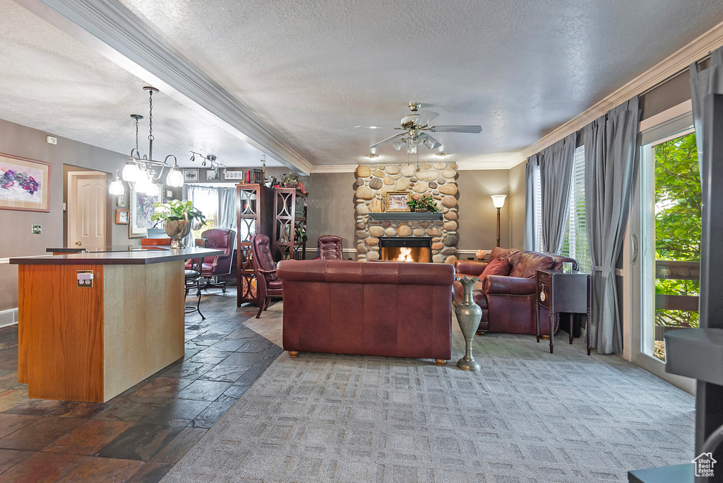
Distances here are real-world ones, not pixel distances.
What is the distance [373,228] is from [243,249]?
8.68ft

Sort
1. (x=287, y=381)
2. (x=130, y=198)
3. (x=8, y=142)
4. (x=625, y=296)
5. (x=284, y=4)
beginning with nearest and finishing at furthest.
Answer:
1. (x=284, y=4)
2. (x=287, y=381)
3. (x=625, y=296)
4. (x=8, y=142)
5. (x=130, y=198)

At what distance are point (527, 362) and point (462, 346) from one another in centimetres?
62

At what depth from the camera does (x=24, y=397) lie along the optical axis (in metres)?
2.42

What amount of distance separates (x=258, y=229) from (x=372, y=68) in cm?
344

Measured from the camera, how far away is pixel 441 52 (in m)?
2.73

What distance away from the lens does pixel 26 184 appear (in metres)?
4.48

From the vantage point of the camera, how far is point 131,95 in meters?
3.53

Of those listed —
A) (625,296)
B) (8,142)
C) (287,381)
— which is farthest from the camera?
(8,142)

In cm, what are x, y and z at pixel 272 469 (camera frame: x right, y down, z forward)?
(-43, 111, 167)

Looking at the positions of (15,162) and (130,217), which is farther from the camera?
(130,217)

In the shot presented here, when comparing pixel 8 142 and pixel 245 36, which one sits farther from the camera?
pixel 8 142

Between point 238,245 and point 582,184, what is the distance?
16.0ft

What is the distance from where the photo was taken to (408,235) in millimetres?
7000

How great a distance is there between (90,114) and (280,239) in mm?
3043

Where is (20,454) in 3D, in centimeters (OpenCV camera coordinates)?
(-177, 110, 178)

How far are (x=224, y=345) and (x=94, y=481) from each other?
1977 millimetres

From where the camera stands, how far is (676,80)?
276cm

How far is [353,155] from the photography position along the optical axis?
6.27 meters

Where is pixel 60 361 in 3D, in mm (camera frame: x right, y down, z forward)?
(-2071, 821, 2363)

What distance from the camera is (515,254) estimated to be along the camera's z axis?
194 inches

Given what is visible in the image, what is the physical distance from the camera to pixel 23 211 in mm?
4480
